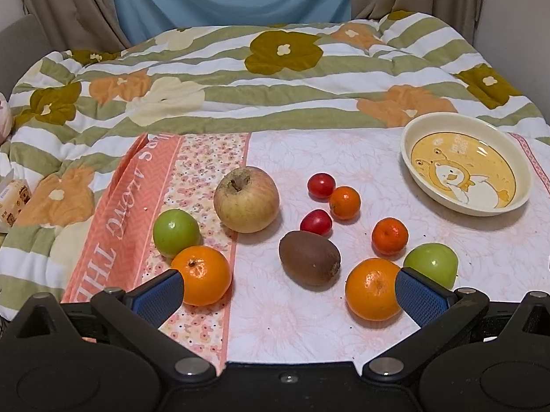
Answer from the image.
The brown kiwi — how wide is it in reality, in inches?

2.5 inches

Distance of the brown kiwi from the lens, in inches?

12.1 inches

